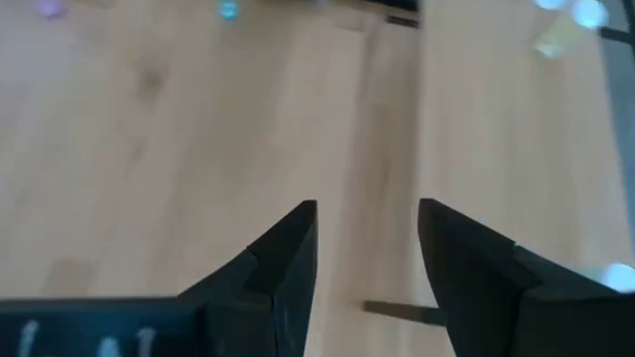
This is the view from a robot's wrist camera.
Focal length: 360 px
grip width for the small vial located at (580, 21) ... 2.6 centimeters
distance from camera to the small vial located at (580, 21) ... 31.1 centimeters
